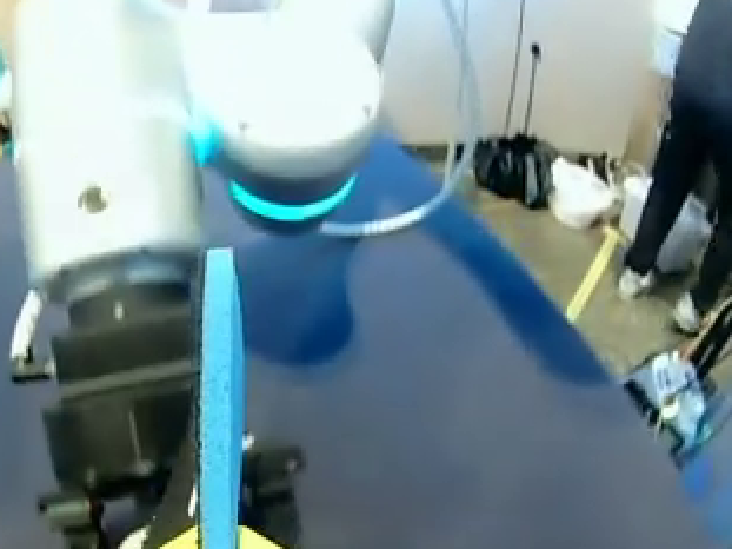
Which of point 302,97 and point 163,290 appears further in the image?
point 302,97

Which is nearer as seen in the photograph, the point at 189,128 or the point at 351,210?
the point at 189,128

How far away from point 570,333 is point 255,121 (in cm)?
35.1

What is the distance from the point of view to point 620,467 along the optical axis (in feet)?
1.12

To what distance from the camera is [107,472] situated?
0.601 ft

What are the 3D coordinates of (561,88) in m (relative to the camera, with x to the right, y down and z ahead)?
(1.052, -0.950, 2.310)

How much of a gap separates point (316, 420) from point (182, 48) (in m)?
0.26

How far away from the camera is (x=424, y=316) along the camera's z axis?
447mm

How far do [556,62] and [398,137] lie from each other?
930 mm

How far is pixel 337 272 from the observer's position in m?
0.48

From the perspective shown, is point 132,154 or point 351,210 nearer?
point 132,154

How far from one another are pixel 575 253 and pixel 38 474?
208.9 cm

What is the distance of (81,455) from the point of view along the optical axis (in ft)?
0.59

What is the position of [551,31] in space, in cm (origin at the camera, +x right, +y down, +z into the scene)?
(97.2, -116.5, 210.7)

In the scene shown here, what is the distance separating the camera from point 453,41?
80.68 inches

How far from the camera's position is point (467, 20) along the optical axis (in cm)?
200.8

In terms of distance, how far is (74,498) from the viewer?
7.60 inches

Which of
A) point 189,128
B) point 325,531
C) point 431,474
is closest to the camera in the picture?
point 189,128

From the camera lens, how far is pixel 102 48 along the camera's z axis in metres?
0.21

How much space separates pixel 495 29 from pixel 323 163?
2.19 meters

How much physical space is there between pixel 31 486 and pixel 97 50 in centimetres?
29.3

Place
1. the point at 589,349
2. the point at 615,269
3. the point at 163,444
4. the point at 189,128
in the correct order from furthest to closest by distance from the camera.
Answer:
1. the point at 615,269
2. the point at 589,349
3. the point at 189,128
4. the point at 163,444

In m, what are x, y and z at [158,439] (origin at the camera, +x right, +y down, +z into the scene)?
(-0.086, 0.070, 0.190)
